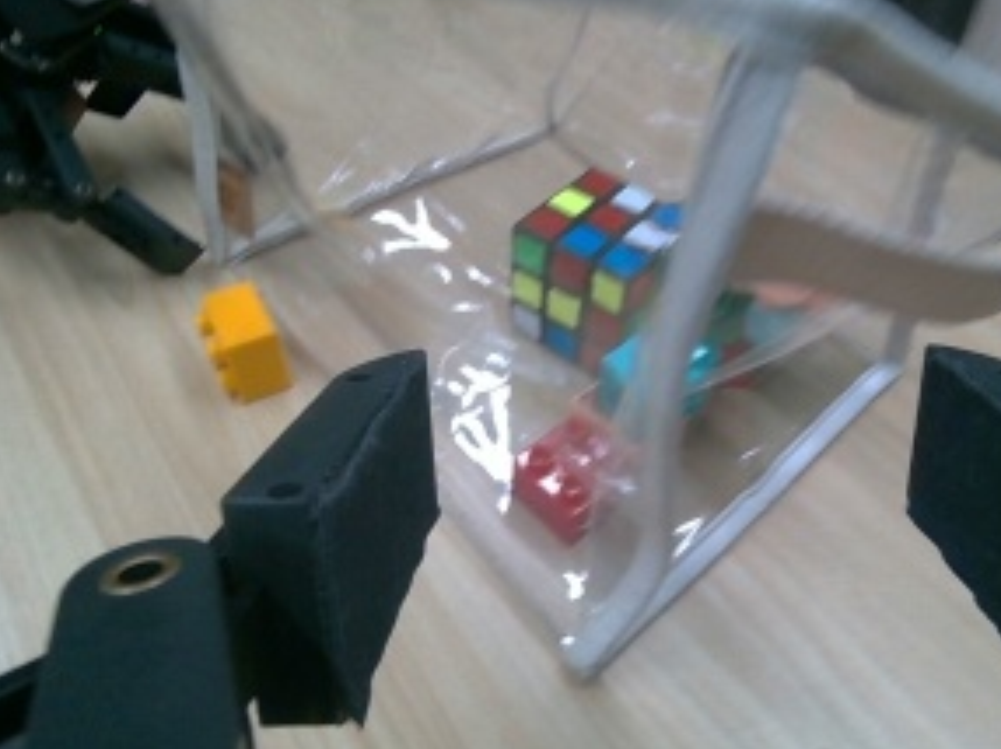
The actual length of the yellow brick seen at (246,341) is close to 4 centimetres.
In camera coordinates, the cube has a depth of 28 centimetres.
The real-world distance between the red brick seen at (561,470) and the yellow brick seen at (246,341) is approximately 12 centimetres.
